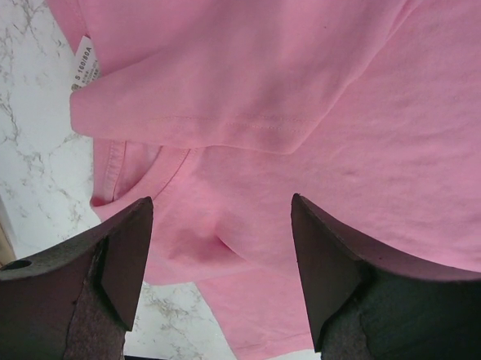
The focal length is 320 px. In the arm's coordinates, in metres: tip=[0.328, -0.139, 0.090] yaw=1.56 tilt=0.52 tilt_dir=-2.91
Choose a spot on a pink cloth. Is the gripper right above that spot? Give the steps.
Pink cloth: at (255, 86)
Spot straight below the gripper: (237, 152)
Offset right in the picture ≈ 0.011 m
Offset up in the picture ≈ 0.044 m
Picture right, in the arm's axes = (cos(yaw), sin(yaw)) = (cos(1.56), sin(1.56)) = (0.011, 1.000)
Picture up, in the arm's axes = (-sin(yaw), cos(yaw)) = (-1.000, 0.011)
Move = offset right * picture right + offset up * picture up = 0.011 * (0.011, 1.000) + 0.044 * (-1.000, 0.011) = (-0.044, 0.011) m
Target = tip + move = (0.328, -0.139) + (-0.044, 0.011) = (0.284, -0.128) m
Distance to move = sqrt((-0.044)^2 + 0.011^2) = 0.045 m
Lined up (within 0.02 m)? 0.045 >= 0.02, so no
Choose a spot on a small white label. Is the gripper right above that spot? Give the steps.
Small white label: at (86, 73)
Spot straight below the gripper: (237, 152)
Offset right in the picture ≈ -0.102 m
Offset up in the picture ≈ 0.052 m
Picture right, in the arm's axes = (cos(yaw), sin(yaw)) = (cos(1.56), sin(1.56)) = (0.011, 1.000)
Picture up, in the arm's axes = (-sin(yaw), cos(yaw)) = (-1.000, 0.011)
Move = offset right * picture right + offset up * picture up = -0.102 * (0.011, 1.000) + 0.052 * (-1.000, 0.011) = (-0.053, -0.101) m
Target = tip + move = (0.328, -0.139) + (-0.053, -0.101) = (0.275, -0.240) m
Distance to move = sqrt((-0.053)^2 + (-0.101)^2) = 0.114 m
Lined up (within 0.02 m)? 0.114 >= 0.02, so no
